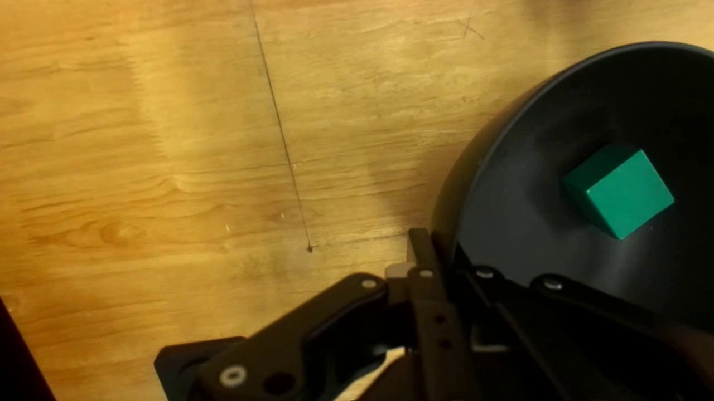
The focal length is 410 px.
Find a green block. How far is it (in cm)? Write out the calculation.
Location: (630, 195)
Edges: (592, 154), (643, 224)
Span in pixels = √((643 - 592)² + (224 - 154)²) = 87 px
Physical span ≈ 4.0 cm
Depth = focal length × physical span / span in pixels = 410 × 4.0 / 87 = 18.9 cm
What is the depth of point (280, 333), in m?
0.099
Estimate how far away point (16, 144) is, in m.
0.244
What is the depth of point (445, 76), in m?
0.239
